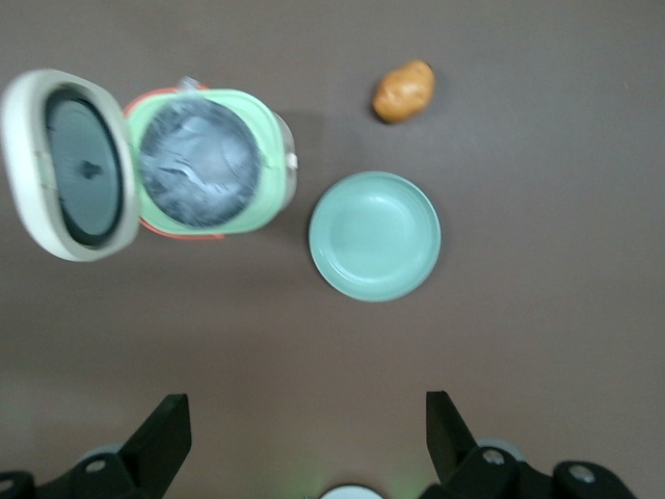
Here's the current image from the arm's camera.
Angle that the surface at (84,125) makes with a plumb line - 4 degrees
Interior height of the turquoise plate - 1.7 centimetres
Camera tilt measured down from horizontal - 78 degrees
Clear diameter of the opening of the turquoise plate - 18.7 centimetres
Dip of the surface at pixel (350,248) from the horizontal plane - 1 degree
